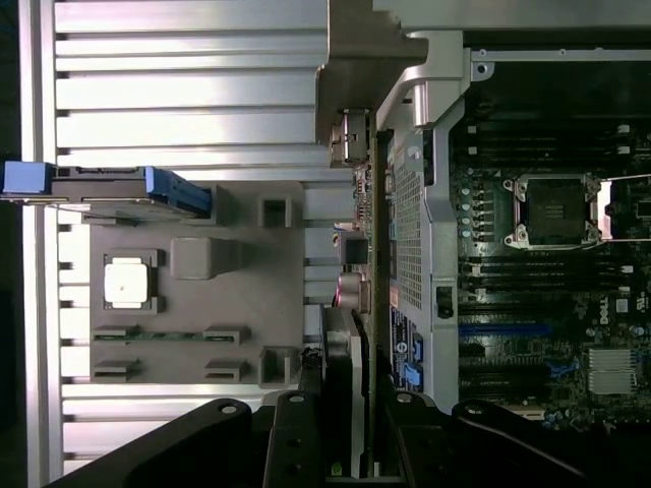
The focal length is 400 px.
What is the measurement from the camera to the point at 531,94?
31.6cm

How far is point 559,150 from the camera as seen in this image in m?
0.391

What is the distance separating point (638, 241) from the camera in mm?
390

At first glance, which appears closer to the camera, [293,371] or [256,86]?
[293,371]

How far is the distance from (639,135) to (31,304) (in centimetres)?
64.1

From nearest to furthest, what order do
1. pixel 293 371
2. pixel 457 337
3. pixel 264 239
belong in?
pixel 457 337 < pixel 293 371 < pixel 264 239

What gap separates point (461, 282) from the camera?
39.2 centimetres

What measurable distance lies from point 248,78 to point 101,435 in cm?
40.3

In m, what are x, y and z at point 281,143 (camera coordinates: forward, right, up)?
(0.412, -0.045, 0.108)

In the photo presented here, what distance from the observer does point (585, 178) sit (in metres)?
0.390

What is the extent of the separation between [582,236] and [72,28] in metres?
0.564

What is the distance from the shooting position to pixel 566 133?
39.0cm

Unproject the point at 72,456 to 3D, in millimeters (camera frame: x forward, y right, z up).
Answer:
(417, -266, -220)

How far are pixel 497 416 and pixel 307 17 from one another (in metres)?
0.425

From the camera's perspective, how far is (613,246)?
392mm

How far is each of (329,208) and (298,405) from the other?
318mm

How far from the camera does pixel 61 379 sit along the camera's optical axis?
1.359 feet

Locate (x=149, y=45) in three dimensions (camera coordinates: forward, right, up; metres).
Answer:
(0.414, -0.183, 0.213)

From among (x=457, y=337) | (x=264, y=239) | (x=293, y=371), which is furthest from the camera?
(x=264, y=239)

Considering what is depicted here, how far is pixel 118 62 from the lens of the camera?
41.5 cm

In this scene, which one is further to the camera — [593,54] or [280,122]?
[280,122]

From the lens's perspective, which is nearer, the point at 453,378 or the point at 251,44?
the point at 453,378

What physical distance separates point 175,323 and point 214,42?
11.55 inches
